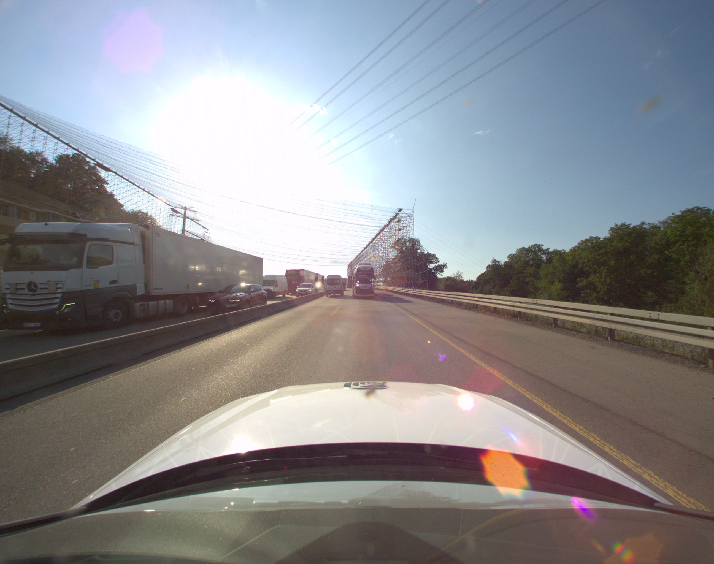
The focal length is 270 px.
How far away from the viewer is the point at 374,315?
1284 centimetres

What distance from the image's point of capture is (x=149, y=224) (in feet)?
36.4

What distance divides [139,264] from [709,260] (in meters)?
61.3

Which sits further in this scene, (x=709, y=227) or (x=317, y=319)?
(x=709, y=227)

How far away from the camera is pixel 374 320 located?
11.0 meters

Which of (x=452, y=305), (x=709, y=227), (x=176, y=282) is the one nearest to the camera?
(x=176, y=282)

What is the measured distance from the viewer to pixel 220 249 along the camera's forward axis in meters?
16.8

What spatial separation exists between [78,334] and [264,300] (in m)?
8.41

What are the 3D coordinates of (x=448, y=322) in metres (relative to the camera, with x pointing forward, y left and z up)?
(10.19, -3.28, -1.57)

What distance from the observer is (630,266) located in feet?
169

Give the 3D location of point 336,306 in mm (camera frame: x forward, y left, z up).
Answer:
(18301, 1730, -1772)

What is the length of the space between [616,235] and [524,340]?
2657 inches

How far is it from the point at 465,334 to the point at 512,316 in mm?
5291

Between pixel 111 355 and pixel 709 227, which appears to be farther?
pixel 709 227

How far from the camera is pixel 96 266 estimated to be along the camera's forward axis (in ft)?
29.5

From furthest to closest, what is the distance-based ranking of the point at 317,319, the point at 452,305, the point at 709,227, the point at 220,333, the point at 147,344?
the point at 709,227 > the point at 452,305 > the point at 317,319 > the point at 220,333 > the point at 147,344

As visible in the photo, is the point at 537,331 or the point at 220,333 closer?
the point at 537,331

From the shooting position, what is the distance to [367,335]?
7.78 meters

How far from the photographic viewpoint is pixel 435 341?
690 centimetres

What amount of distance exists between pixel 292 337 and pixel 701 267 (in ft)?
186

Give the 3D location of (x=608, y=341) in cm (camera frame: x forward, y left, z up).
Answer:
(660, -608, -150)

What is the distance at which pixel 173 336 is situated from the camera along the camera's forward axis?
6942 millimetres

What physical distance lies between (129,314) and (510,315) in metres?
15.4
